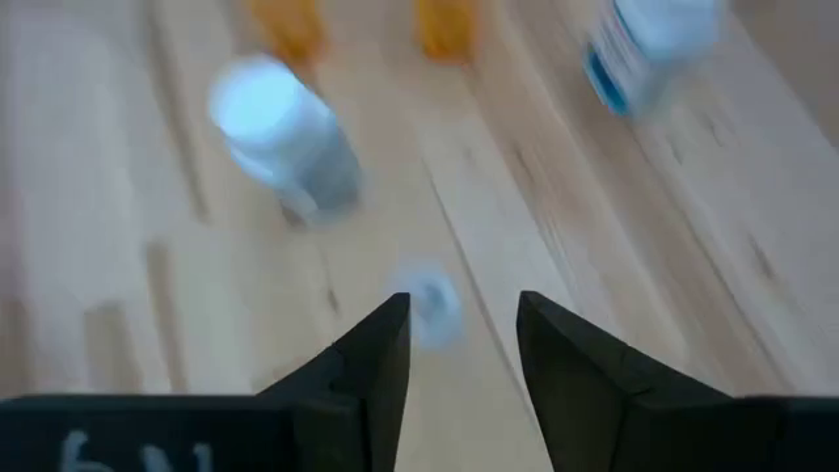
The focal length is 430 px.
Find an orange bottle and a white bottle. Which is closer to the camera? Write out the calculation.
Orange bottle: pixel (443, 34), depth: about 26.2 cm
White bottle: pixel (275, 119), depth: about 17.8 cm
Depths: 17.8 < 26.2
Closer to the camera: white bottle
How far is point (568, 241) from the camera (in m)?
0.234
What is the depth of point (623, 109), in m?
0.251
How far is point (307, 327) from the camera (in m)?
0.237
